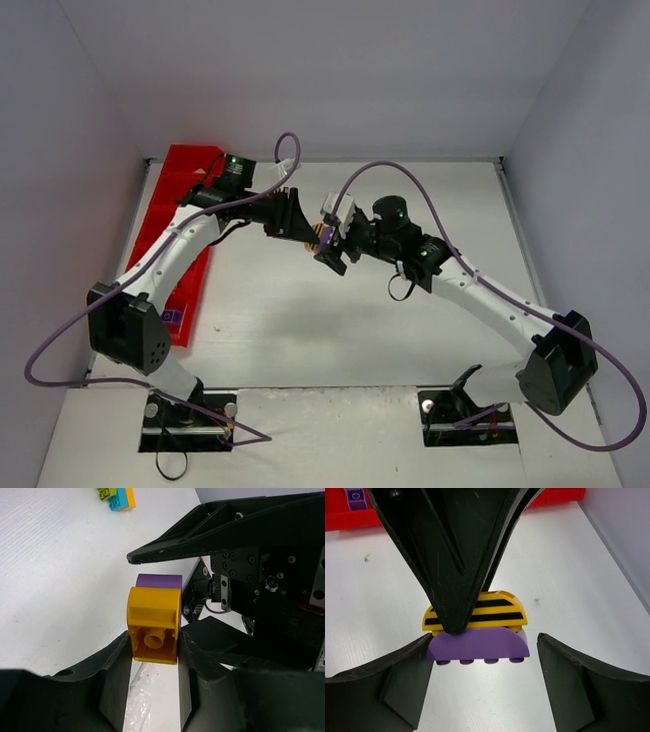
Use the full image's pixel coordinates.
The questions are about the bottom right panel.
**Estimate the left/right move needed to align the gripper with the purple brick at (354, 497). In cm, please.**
Lining my fingers up with the purple brick at (354, 497) takes a sideways move of 26.1 cm to the left.

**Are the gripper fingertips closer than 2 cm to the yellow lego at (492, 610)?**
No

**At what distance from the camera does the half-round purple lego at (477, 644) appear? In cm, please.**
From where the picture was taken, the half-round purple lego at (477, 644) is about 11.8 cm away.

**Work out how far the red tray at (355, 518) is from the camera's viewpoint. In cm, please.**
As far as I can tell, the red tray at (355, 518) is 37.8 cm from the camera.

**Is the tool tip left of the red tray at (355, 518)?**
No

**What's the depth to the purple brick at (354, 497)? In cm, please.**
The z-distance from the camera to the purple brick at (354, 497) is 39.0 cm.

